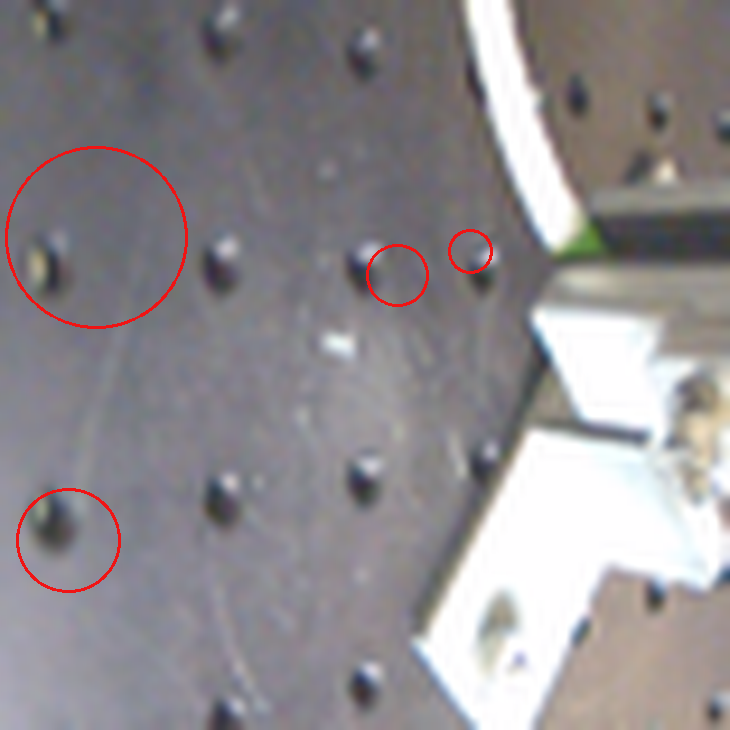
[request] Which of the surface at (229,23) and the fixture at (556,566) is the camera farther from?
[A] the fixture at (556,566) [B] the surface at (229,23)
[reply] [A] the fixture at (556,566)
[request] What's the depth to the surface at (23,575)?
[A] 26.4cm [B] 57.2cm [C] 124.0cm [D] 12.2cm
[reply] [D] 12.2cm
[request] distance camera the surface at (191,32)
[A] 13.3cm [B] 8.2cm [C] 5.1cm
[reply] [A] 13.3cm
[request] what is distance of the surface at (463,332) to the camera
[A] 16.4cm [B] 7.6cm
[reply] [A] 16.4cm
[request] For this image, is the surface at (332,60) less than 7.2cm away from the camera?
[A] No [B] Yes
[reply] [A] No
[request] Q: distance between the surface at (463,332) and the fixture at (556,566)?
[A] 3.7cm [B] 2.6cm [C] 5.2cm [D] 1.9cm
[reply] [A] 3.7cm
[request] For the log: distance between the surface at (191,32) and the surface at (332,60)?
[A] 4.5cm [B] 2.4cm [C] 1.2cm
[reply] [B] 2.4cm
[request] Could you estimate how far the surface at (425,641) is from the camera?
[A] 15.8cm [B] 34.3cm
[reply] [A] 15.8cm
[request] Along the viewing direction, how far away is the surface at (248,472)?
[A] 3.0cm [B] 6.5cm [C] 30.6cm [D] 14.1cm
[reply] [D] 14.1cm
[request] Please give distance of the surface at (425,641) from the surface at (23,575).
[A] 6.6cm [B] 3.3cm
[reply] [A] 6.6cm
